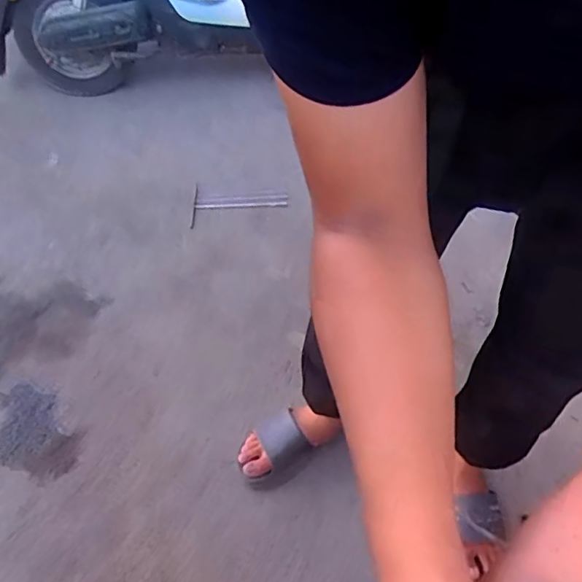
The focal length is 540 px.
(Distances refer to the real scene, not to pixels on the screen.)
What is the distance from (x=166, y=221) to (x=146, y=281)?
0.224 meters

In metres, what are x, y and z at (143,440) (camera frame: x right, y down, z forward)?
(-0.304, 0.309, 1.123)

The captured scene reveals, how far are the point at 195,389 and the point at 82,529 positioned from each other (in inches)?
13.32

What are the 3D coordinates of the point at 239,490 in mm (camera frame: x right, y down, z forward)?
(-99, 382, 1044)

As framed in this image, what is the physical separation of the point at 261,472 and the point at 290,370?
262mm

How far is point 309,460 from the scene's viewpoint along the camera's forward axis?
3.395 ft

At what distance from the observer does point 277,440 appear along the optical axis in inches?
41.05

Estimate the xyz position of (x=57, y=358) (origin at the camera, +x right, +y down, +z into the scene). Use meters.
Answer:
(-0.547, 0.158, 1.280)

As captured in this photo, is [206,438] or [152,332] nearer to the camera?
[206,438]

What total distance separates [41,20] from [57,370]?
1080 millimetres

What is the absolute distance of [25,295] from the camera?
137.9cm

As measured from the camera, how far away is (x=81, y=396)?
1180 mm

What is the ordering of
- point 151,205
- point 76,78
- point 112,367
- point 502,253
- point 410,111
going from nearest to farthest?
point 410,111 → point 502,253 → point 112,367 → point 151,205 → point 76,78

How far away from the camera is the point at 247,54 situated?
68.02 inches

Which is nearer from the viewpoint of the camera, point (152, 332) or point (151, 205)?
point (152, 332)

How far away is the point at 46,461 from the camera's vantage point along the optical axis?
3.603 ft

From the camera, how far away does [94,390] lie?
1187 millimetres

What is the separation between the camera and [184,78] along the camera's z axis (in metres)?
1.728

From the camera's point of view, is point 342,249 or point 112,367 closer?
point 342,249

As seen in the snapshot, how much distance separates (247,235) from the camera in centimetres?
146.9

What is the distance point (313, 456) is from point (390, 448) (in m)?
0.769

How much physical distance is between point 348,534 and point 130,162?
1.208m

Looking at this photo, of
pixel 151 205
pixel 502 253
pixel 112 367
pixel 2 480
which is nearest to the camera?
pixel 502 253
